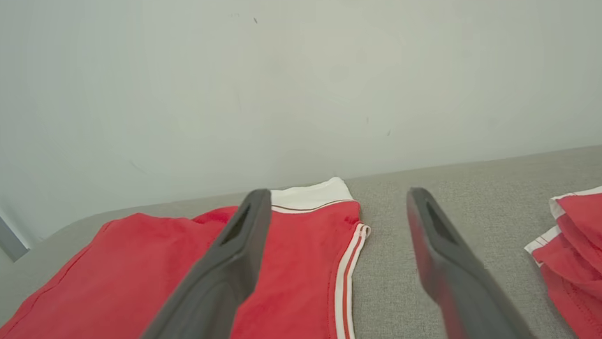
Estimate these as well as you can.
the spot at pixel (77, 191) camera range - 897 millimetres
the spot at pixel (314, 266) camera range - 320 millimetres
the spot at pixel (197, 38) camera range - 619 millimetres
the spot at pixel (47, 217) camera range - 981 millimetres
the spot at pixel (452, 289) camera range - 72 millimetres
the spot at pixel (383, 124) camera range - 600 millimetres
